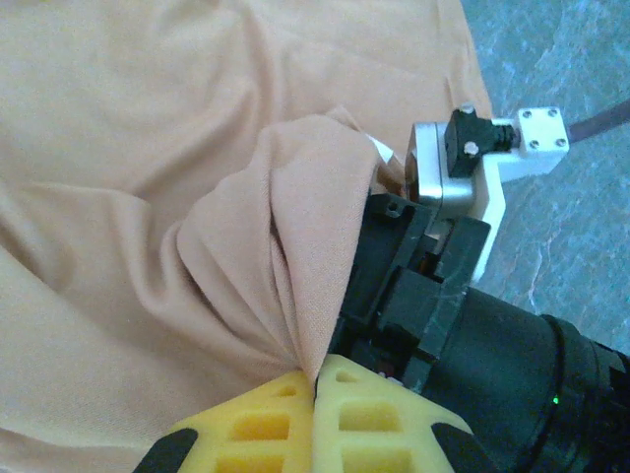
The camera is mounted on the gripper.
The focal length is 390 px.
(1) What's the distance from my viewpoint to pixel (433, 171)?
Solution: 150mm
(2) For this image, determine the depth of the shirt near (148, 148).
Solution: 200mm
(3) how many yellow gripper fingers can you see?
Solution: two yellow fingers
(4) Find the depth of pixel (311, 292).
Solution: 90mm
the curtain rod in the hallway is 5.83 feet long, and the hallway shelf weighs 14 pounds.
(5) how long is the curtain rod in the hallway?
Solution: the curtain rod in the hallway is 5.83 feet long.
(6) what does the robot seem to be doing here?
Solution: it seems to be gripping and handling a piece of tan fabric.
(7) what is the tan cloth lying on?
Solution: a blue-grey mottled surface
(8) Tell me the distance from the camera to pixel (78, 250).
Solution: 181mm
